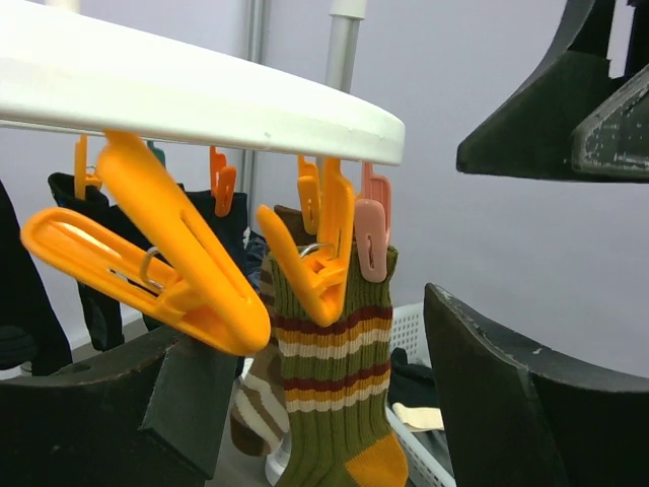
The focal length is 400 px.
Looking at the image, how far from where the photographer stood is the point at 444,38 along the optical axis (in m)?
0.600

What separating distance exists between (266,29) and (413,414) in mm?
710

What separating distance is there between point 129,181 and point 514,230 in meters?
0.620

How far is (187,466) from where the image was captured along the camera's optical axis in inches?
3.63

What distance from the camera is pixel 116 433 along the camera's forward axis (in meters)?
0.064

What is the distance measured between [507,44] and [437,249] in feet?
1.073

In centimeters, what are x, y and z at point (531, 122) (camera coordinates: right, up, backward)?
(9.4, 5.7, -18.3)

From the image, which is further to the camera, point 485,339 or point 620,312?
point 620,312

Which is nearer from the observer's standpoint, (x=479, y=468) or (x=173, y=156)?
(x=479, y=468)

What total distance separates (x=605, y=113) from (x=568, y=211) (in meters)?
0.505

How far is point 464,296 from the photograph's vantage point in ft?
2.236

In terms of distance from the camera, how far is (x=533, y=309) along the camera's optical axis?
617mm

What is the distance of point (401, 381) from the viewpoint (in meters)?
0.560

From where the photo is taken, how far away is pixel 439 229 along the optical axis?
0.676m

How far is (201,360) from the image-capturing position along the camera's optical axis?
4.00 inches

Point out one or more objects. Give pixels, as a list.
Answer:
- pink clip (371, 238)
- olive striped sock (335, 375)
- orange clip (314, 269)

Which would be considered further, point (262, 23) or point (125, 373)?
point (262, 23)

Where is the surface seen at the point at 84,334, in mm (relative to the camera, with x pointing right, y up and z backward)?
(-416, -153, -666)
